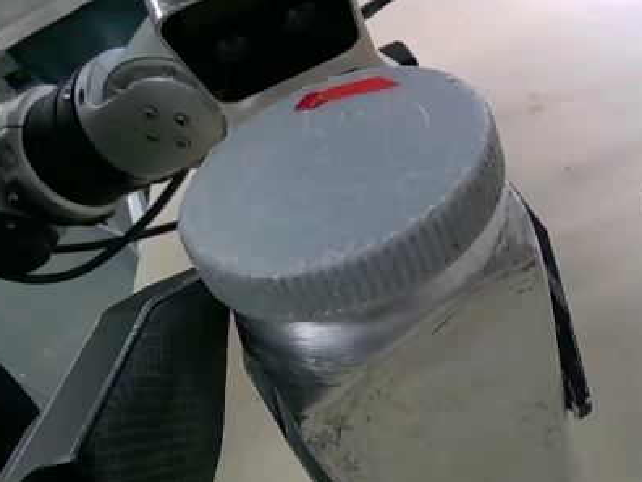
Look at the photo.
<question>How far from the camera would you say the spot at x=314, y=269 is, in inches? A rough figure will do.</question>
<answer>roughly 3 inches</answer>
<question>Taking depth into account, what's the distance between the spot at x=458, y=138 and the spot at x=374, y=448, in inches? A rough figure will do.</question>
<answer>roughly 2 inches</answer>
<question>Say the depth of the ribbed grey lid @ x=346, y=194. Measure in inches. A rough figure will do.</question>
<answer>roughly 3 inches</answer>
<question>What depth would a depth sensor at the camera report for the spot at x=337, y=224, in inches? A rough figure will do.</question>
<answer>roughly 3 inches</answer>
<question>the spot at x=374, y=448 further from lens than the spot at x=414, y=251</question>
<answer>yes</answer>
